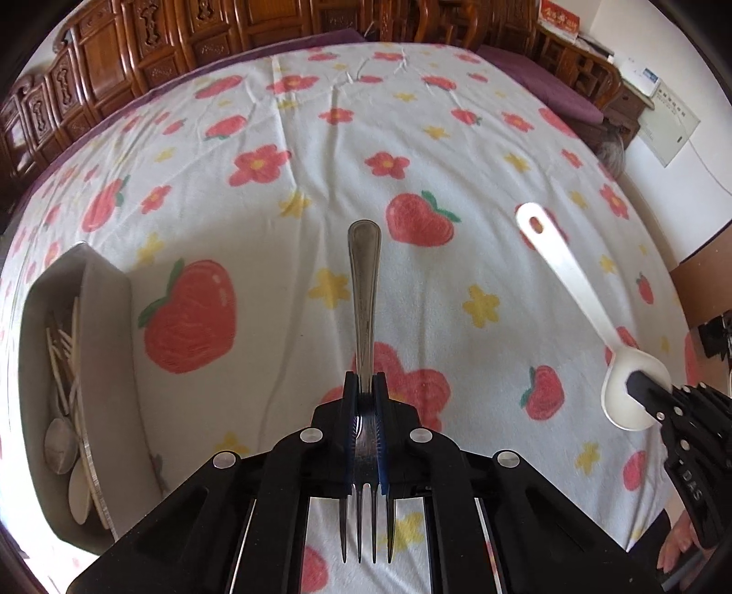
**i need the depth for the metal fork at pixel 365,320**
15cm

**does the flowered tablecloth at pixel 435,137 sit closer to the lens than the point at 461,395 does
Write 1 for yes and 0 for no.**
0

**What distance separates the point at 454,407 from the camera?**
14cm

